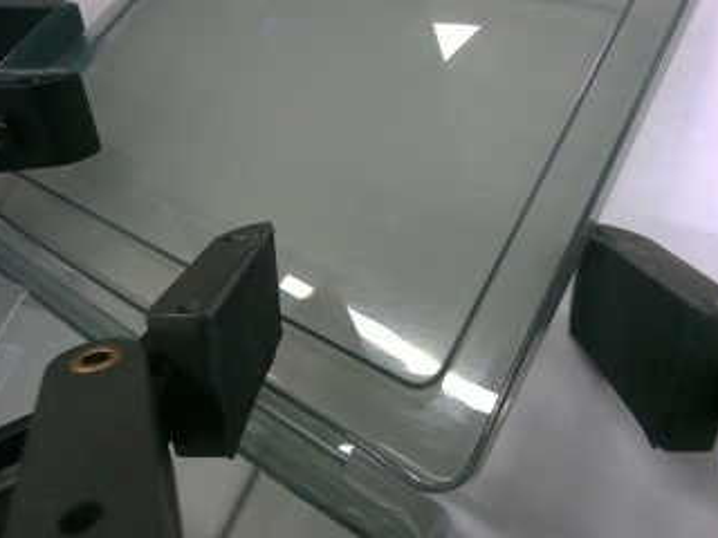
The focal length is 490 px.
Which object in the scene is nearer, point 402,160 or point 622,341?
point 622,341

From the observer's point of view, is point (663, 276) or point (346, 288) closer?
point (663, 276)

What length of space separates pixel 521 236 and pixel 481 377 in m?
0.031

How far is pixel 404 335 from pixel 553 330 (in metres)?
0.030

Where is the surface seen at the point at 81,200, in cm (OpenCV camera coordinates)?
(-9.3, -2.3, 17.1)

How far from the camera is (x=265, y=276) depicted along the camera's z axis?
93mm

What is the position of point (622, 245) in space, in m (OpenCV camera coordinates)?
(0.045, -0.004, 0.081)

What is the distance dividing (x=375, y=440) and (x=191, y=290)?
47mm

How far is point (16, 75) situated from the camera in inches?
4.67

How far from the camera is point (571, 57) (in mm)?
120

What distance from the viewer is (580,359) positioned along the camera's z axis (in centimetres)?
10.0

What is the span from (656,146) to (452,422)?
0.255ft

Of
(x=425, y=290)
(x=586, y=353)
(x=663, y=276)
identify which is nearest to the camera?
(x=663, y=276)

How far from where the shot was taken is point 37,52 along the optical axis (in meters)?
0.191

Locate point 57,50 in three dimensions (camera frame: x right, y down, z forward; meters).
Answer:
(-0.115, -0.084, 0.194)

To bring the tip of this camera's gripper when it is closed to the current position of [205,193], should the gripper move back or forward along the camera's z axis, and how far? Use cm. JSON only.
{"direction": "forward", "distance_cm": 3.8}

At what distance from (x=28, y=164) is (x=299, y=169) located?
0.221 feet

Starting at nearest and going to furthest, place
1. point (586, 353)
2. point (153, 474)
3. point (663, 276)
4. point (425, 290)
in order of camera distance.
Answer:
point (153, 474)
point (663, 276)
point (586, 353)
point (425, 290)

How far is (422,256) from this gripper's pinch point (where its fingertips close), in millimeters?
12

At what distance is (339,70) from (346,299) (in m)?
0.073

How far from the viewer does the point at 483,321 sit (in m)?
0.106

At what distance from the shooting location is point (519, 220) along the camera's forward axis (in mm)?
103

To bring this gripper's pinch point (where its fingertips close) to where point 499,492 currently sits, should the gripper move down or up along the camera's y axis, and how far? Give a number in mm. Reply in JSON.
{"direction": "down", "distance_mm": 41}

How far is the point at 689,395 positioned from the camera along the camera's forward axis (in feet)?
0.216

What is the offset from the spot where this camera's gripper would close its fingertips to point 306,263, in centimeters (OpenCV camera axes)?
(-2.9, -0.8, 0.9)

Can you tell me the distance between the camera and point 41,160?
12.8cm

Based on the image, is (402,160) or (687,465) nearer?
(687,465)
